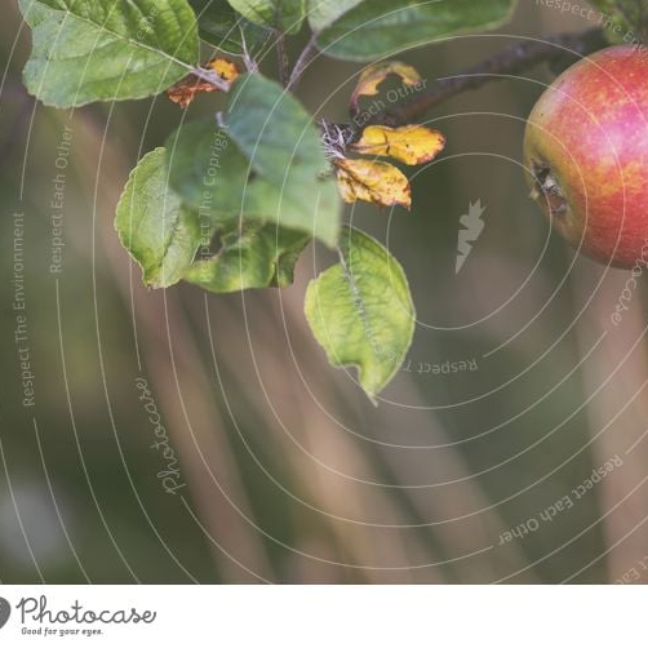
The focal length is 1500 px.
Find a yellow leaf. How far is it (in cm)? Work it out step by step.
Location: (402, 143)
Endpoints: (351, 145), (443, 145)
Apparent size = 443 - 351 = 92 px
Real size ≈ 2.7 cm
Depth = focal length · real size / apparent size = 1500 · 2.7 / 92 = 44.0 cm
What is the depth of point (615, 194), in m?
0.44
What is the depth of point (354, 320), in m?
0.45
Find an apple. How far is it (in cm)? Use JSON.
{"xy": [633, 156], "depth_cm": 43.4}
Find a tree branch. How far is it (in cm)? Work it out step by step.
Location: (493, 69)
Endpoints: (367, 123), (599, 30)
Apparent size = √((599 - 367)² + (123 - 30)²) = 250 px
Real size ≈ 8.2 cm
Depth = focal length · real size / apparent size = 1500 · 8.2 / 250 = 49.2 cm
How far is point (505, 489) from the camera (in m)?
0.68
